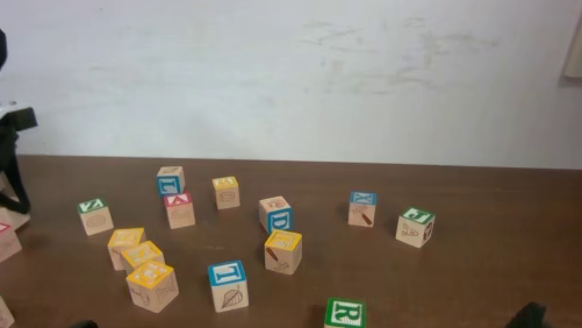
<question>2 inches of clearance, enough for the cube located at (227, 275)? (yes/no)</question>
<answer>yes</answer>
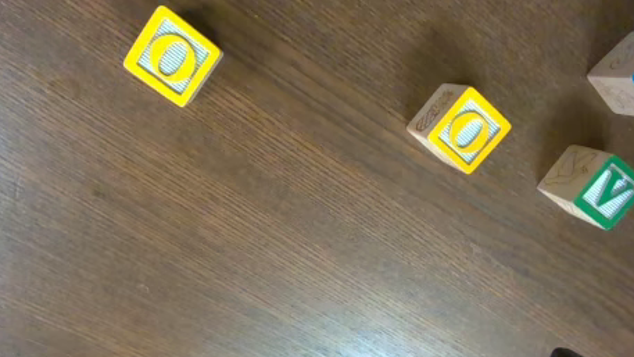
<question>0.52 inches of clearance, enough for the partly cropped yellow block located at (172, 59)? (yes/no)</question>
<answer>no</answer>
